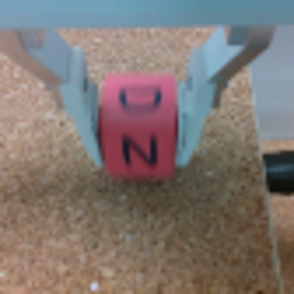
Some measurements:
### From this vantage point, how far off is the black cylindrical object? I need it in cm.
26.7 centimetres

